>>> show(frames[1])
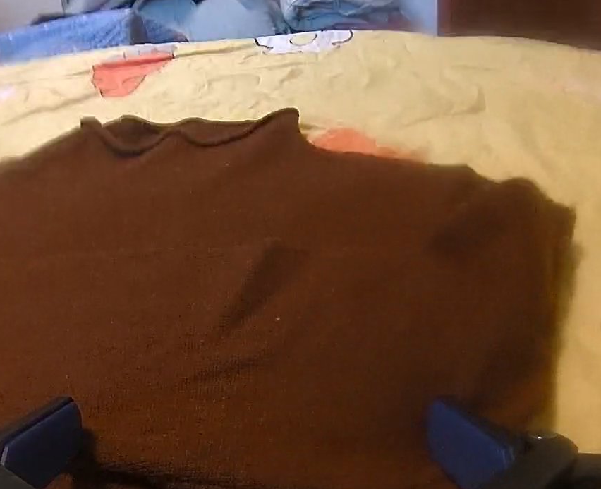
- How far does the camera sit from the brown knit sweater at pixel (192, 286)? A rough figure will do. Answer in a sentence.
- The brown knit sweater at pixel (192, 286) sits 19 cm from the camera.
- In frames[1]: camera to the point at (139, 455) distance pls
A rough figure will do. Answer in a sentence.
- The z-distance from the camera to the point at (139, 455) is 13 cm.
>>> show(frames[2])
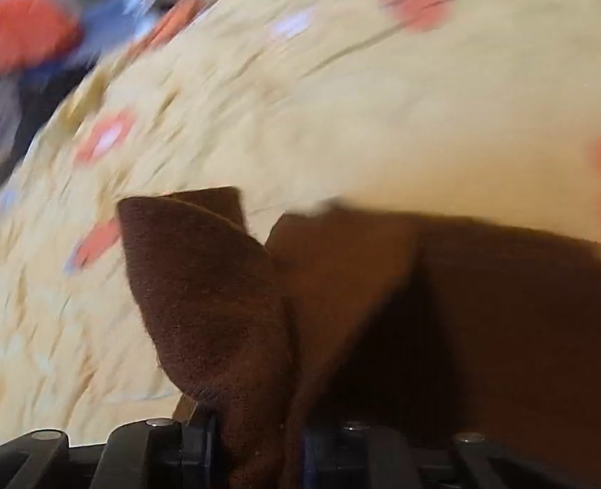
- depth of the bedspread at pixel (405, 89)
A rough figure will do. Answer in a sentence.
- The distance from the camera to the bedspread at pixel (405, 89) is 39 cm.
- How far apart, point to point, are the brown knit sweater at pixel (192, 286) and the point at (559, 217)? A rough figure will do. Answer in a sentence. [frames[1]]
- Taking depth into account, the brown knit sweater at pixel (192, 286) and the point at (559, 217) are 16 cm apart.
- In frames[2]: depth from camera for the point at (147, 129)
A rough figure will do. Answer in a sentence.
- The point at (147, 129) lies at roughly 57 cm from the camera.
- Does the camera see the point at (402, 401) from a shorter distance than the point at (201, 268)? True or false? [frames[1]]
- True.
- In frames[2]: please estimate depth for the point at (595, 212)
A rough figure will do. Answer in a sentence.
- As far as I can tell, the point at (595, 212) is 25 cm from the camera.
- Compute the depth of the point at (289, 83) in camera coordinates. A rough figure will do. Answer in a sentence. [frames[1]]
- The camera sees the point at (289, 83) at a depth of 42 cm.
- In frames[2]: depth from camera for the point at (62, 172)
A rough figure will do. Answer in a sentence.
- The point at (62, 172) appears at a camera distance of 62 cm.
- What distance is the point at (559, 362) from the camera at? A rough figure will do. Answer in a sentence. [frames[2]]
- The point at (559, 362) sits 20 cm from the camera.
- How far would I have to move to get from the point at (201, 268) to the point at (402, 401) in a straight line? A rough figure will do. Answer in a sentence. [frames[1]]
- From the point at (201, 268) to the point at (402, 401) it is 10 cm.
